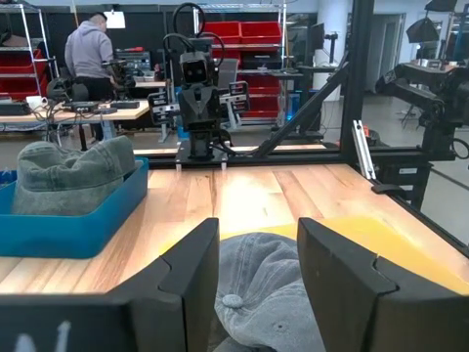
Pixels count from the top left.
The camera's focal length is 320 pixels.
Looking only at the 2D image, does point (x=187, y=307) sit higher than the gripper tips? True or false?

False.

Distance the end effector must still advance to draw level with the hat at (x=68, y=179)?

Only counting the approach direction, the hat at (x=68, y=179) is forward of the fingertip plane by 33.7 cm.

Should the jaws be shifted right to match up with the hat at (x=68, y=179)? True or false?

False.

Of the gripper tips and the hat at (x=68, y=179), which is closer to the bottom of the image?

The gripper tips are closer to the bottom edge than the hat at (x=68, y=179).

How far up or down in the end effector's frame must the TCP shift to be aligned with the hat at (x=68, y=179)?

In gripper coordinates, the vertical correction needed to align with the hat at (x=68, y=179) is 10.3 cm down.

